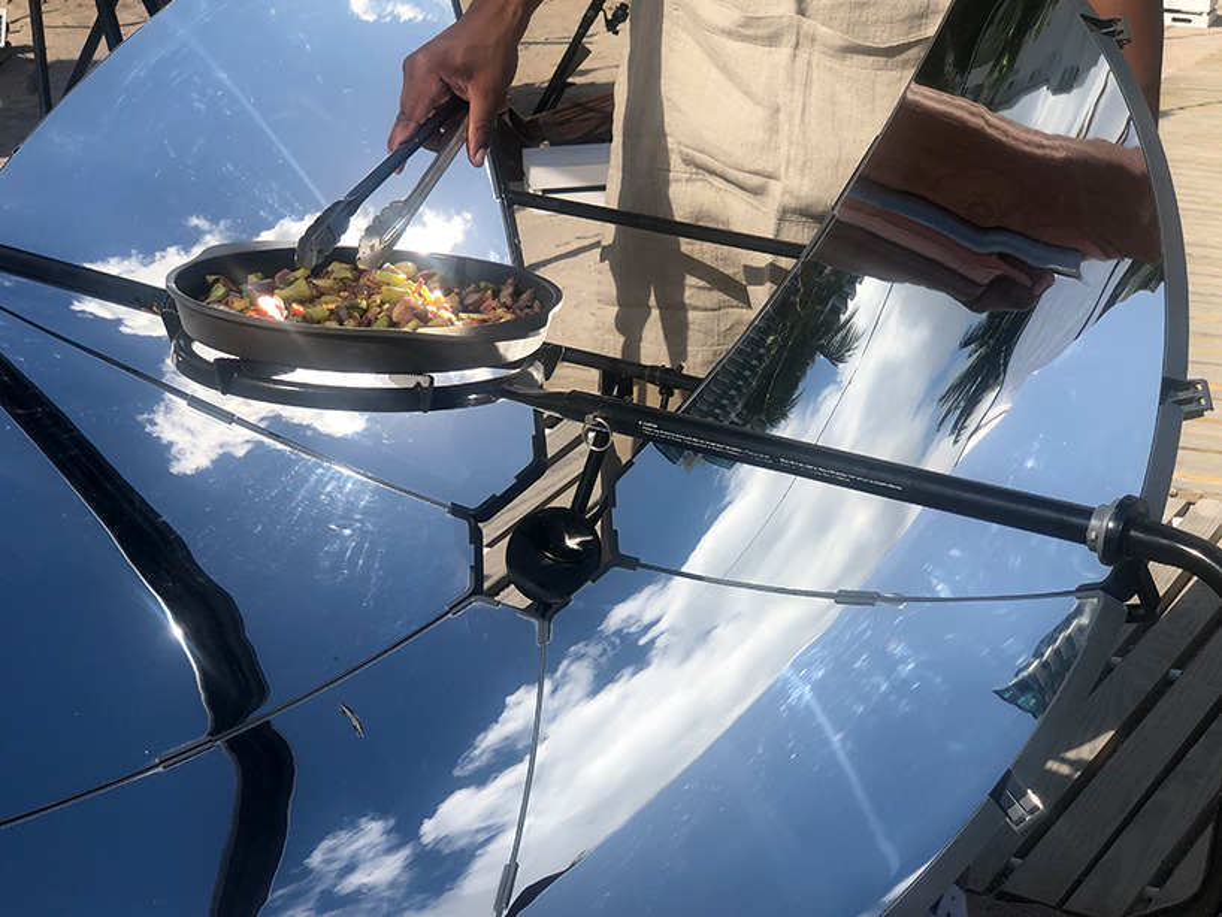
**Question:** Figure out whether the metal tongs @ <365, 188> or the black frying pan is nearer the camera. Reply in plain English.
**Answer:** The black frying pan and the metal tongs @ <365, 188> differ in depth, and the closer of them is the black frying pan.

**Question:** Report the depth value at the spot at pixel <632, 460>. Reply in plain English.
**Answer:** The picture puts the spot at pixel <632, 460> at a depth of 1.69m.

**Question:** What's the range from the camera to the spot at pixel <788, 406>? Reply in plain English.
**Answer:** The scene depth at the spot at pixel <788, 406> is 1.80m.

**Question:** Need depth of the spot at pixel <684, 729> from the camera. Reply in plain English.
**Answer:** The distance between the camera and the spot at pixel <684, 729> comes out to 1.58m.

